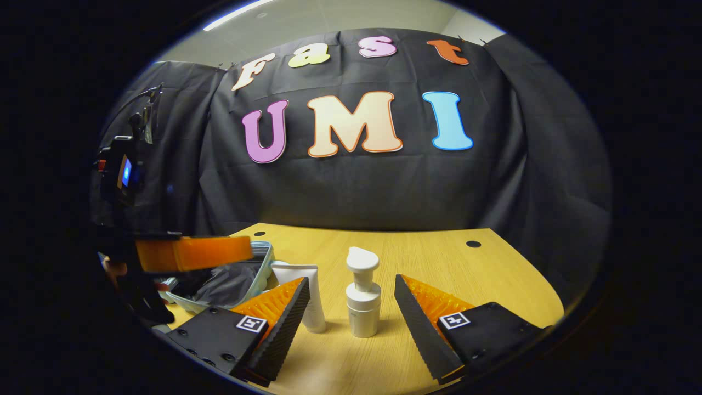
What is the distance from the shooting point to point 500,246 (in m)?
0.417

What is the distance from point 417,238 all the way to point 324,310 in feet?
1.412

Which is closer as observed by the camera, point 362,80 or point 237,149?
point 362,80

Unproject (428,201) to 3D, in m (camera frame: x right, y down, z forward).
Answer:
(0.289, -0.005, 0.618)

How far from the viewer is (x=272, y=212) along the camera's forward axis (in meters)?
0.788

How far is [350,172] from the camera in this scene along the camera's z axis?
25.79 inches

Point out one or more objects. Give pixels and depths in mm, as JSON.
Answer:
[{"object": "pump bottle", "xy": [363, 299], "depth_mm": 178}]

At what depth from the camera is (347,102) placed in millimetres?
629

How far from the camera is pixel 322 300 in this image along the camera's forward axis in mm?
313

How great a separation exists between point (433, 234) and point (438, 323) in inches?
23.80

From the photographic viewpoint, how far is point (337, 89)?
63.5cm

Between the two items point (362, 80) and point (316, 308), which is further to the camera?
point (362, 80)

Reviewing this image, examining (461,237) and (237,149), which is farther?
(237,149)

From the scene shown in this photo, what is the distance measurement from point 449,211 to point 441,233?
0.104 m

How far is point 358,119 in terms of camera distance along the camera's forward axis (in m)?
0.621

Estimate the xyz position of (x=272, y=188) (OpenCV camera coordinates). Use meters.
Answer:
(-0.353, -0.070, 0.737)

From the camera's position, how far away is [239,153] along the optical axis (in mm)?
735

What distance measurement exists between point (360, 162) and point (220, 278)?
0.628 metres
